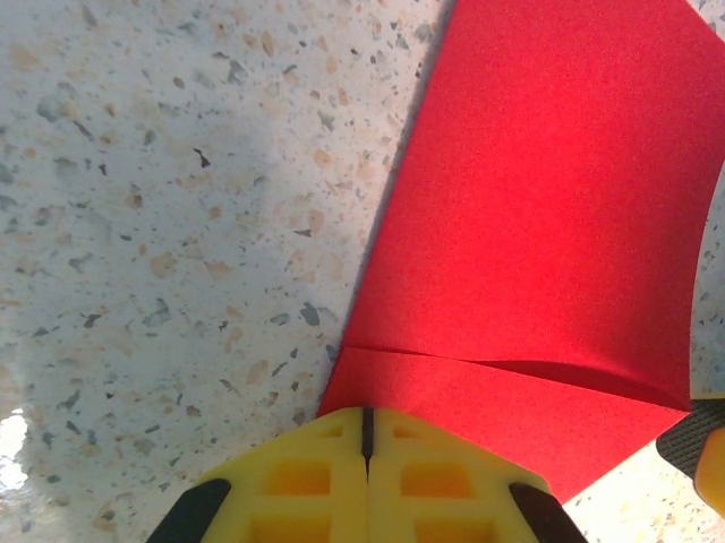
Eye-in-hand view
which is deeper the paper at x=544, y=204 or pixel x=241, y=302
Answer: the paper at x=544, y=204
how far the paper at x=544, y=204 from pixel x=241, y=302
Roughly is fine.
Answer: 7 centimetres
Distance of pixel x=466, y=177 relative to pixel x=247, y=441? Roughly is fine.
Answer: 7 centimetres
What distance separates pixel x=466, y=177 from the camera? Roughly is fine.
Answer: 9 centimetres
